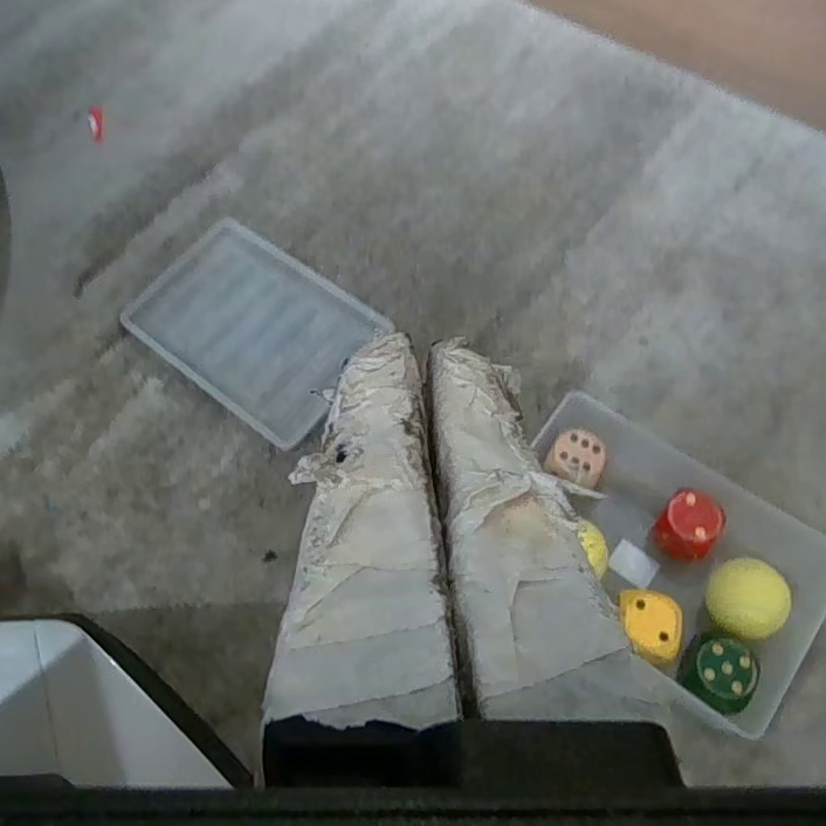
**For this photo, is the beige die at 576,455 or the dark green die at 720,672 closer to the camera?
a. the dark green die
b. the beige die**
a.

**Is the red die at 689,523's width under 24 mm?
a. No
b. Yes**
a.

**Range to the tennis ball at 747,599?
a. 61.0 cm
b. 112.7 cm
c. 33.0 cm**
a.

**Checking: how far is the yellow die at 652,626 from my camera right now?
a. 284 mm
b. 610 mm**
b.

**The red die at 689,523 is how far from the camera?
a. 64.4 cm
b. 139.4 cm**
a.

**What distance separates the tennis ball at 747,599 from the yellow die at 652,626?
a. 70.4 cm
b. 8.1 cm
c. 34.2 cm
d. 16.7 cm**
b.

